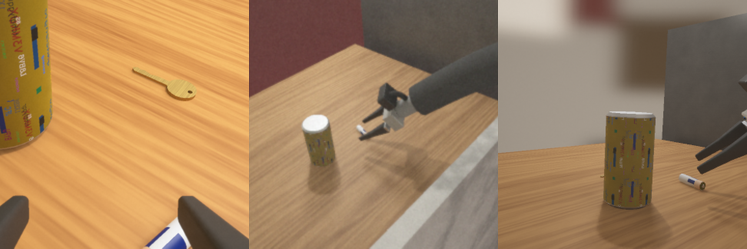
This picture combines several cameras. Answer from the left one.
[request] The point at 183,22 is less than 30in from camera, true? Format: JSON
[reply] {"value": true}
[request] Depth ordering question: the point at 125,23 in front of the key at 172,86 relative to the camera? Format: JSON
[reply] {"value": false}
[request] Looking at this photo, what's the depth of the battery at 170,238? (in inches) Format: JSON
[reply] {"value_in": 5.9}
[request] Judging from the image, how far is the battery at 170,238 from the key at 172,86? (in inches) Format: JSON
[reply] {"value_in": 5.4}
[request] Nearer to camera: the point at 107,15, or the point at 143,149? Format: JSON
[reply] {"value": "point at 143,149"}
[request] How far is the point at 222,169 from where the picture was taken? (in inches) Format: JSON
[reply] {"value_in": 8.0}
[request] Not the pixel distance, the real one: how far is the point at 143,149 from the point at 125,23? (in inches) Format: JSON
[reply] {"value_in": 6.9}
[request] how about the point at 180,190, is it farther than 15in from the camera
Format: JSON
[reply] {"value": false}
